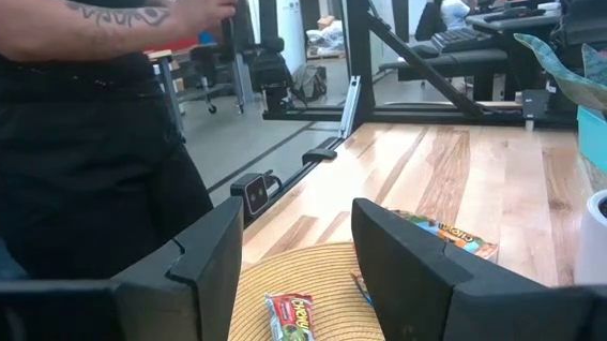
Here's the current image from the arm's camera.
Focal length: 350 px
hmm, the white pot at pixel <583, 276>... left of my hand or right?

Right, I think.

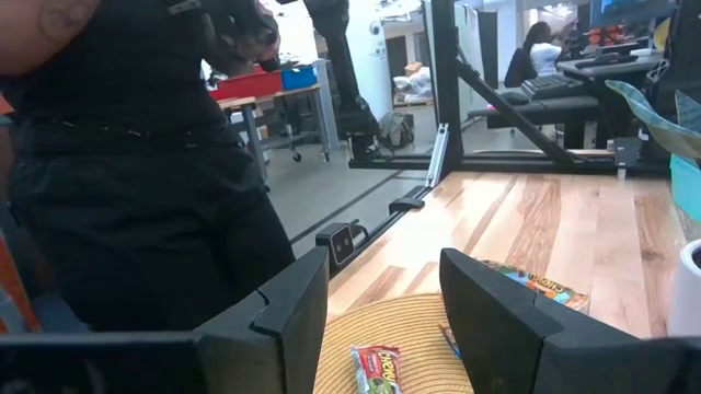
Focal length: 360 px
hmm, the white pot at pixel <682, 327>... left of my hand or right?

Right, I think.

